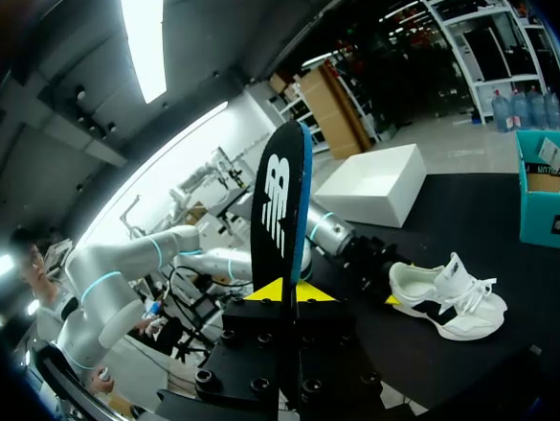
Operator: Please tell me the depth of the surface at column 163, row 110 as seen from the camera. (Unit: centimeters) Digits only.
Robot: 381.3
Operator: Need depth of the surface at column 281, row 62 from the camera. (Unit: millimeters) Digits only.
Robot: 4000
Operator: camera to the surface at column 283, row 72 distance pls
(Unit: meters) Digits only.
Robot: 4.097
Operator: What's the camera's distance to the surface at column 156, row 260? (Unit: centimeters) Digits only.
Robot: 47.0
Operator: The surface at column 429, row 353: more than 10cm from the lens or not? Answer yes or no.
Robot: Yes.
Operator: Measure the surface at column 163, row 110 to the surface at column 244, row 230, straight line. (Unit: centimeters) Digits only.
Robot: 344.7
